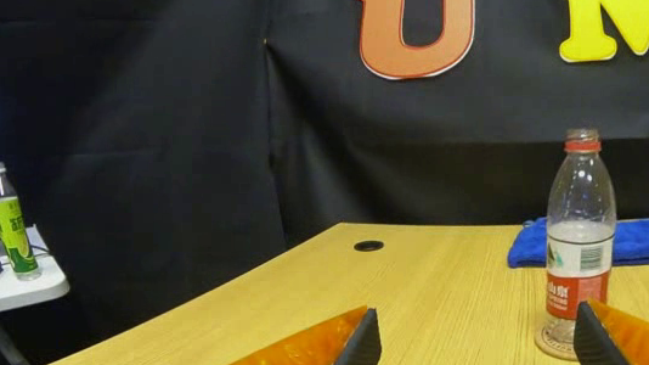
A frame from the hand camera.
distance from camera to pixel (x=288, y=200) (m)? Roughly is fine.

0.93m

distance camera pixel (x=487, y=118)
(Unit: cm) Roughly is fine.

63cm

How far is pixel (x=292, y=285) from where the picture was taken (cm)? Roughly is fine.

52cm

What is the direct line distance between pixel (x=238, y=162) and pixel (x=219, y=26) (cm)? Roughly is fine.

35cm

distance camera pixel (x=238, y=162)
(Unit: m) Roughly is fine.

0.87m

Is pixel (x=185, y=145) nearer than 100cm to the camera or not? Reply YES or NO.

YES

